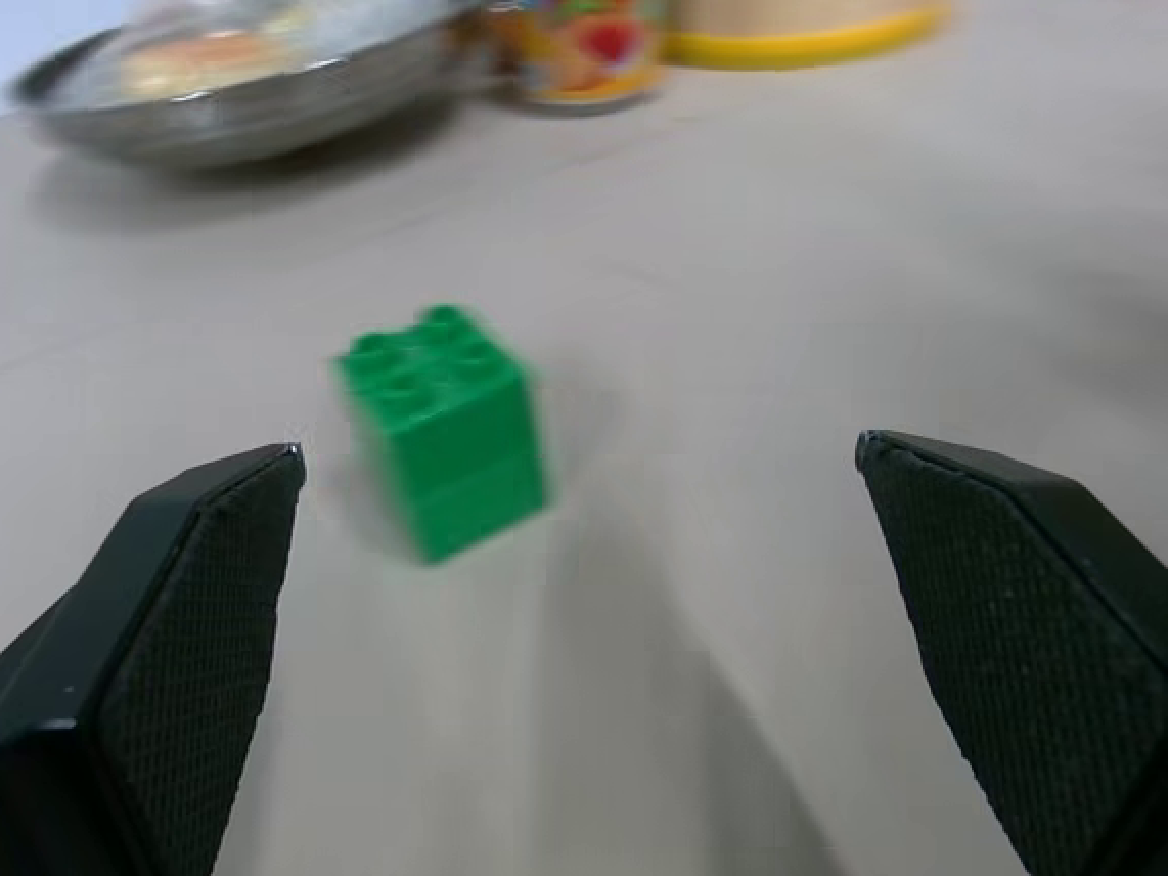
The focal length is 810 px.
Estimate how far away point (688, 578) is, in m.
0.159
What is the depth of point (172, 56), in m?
0.345
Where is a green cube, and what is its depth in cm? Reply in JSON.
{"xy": [440, 426], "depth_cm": 15.5}
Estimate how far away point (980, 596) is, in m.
0.077
